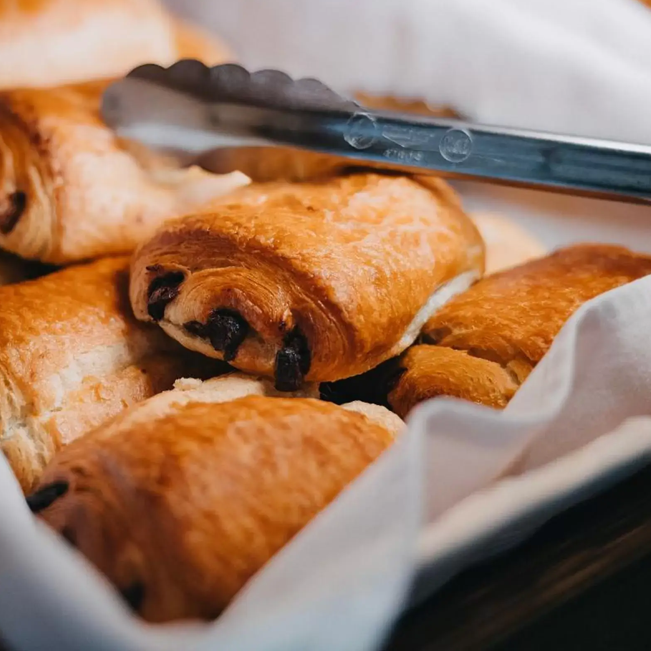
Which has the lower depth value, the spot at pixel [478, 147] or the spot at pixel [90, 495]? The spot at pixel [90, 495].
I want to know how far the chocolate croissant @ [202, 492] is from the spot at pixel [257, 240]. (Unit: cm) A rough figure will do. 9 cm.
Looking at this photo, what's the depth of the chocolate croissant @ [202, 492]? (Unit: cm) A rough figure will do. 35 cm.
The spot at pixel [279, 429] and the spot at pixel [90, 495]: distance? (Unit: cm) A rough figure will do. 5 cm.
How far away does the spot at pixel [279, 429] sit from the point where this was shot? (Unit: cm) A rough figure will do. 37 cm.
